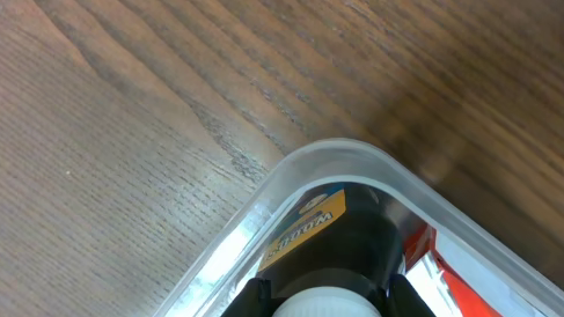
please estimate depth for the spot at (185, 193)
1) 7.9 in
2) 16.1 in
1
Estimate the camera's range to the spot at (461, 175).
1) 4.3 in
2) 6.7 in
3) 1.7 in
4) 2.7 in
2
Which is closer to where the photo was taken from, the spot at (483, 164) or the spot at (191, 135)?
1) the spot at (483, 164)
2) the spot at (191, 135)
1
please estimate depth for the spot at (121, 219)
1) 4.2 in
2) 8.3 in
2
